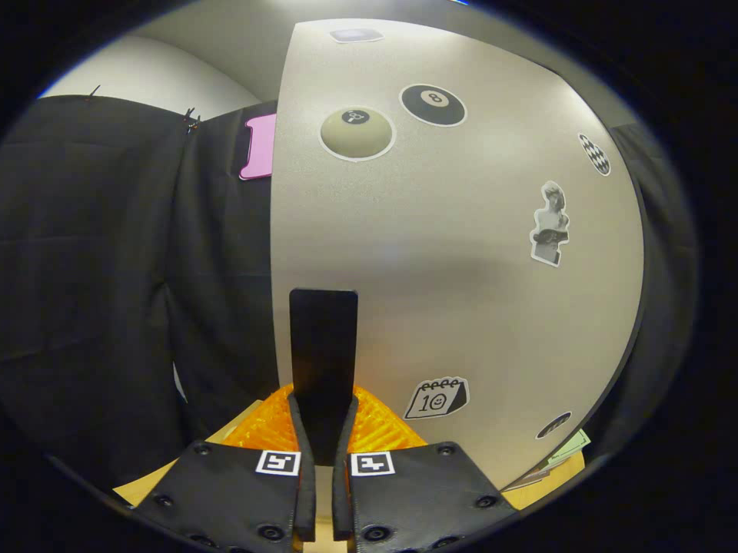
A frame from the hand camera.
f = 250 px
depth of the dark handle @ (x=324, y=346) Depth: 10.1 centimetres.
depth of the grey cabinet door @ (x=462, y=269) Depth: 13.2 centimetres.
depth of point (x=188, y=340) Depth: 38.3 centimetres.
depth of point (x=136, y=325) Depth: 29.1 centimetres.
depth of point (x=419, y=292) Depth: 13.3 centimetres.
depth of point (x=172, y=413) Depth: 32.5 centimetres.
